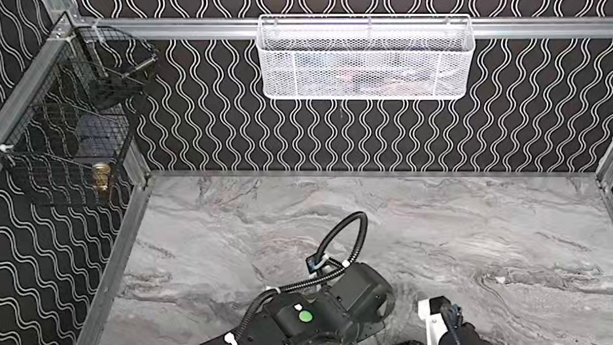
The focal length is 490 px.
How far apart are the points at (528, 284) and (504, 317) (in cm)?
10.1
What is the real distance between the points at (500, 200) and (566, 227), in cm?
16.0
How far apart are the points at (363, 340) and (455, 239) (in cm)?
46.3
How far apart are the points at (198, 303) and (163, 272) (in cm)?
11.5
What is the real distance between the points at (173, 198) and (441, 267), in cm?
65.4
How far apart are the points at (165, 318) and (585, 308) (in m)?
0.848
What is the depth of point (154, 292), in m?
1.015
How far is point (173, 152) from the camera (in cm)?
121.8
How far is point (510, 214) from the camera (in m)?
1.152
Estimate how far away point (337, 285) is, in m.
0.608
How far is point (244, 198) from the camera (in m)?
1.178
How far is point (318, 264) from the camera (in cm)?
70.7
